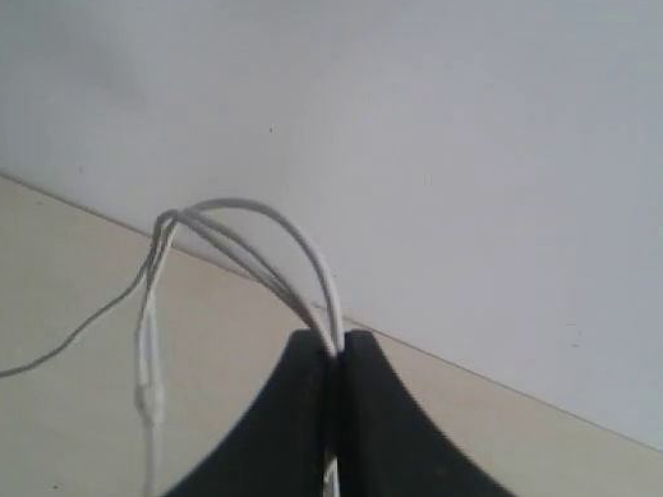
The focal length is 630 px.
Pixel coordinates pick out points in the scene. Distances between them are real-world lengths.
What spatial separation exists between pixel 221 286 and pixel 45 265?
0.150m

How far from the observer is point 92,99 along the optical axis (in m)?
0.513

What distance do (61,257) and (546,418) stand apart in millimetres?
450

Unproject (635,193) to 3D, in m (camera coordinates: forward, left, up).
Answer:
(0.428, -0.205, 0.037)

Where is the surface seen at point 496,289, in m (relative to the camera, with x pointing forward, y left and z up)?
(0.512, -0.133, -0.033)

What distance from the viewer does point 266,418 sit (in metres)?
0.086

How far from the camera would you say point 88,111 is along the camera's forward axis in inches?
20.58

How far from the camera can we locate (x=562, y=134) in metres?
0.419

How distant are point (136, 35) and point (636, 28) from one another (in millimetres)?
341

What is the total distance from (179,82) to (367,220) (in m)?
0.182

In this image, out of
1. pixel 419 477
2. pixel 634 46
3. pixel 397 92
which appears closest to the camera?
pixel 419 477

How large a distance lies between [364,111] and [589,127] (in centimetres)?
15.0

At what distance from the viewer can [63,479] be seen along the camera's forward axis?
426mm

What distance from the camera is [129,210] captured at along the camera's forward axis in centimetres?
58.4

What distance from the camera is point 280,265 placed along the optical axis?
573 millimetres

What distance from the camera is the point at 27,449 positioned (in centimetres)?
43.4

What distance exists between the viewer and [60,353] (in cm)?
49.0

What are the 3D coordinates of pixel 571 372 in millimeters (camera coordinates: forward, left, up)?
(550, -204, -105)

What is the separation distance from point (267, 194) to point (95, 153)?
0.533 ft

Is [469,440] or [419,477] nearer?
[419,477]

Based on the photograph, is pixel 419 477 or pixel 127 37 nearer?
pixel 419 477

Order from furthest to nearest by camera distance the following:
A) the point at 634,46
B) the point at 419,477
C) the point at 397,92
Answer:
the point at 397,92 > the point at 634,46 > the point at 419,477

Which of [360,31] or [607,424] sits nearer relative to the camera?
[360,31]
